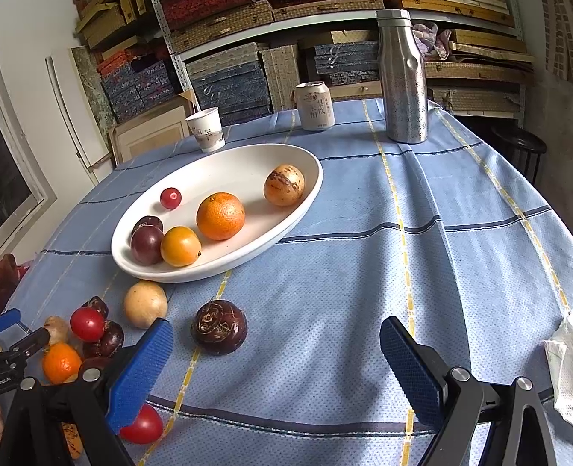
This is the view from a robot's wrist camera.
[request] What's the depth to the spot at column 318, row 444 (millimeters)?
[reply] Roughly 108 mm.
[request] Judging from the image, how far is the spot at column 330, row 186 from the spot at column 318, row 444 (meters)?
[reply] Best guess: 0.261 m.
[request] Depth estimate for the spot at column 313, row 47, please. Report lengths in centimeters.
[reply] The spot at column 313, row 47 sits about 110.1 cm away.
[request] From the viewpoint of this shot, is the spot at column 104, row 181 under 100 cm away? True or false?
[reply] True.
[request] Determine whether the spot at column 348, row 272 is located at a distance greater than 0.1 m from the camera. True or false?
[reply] True.
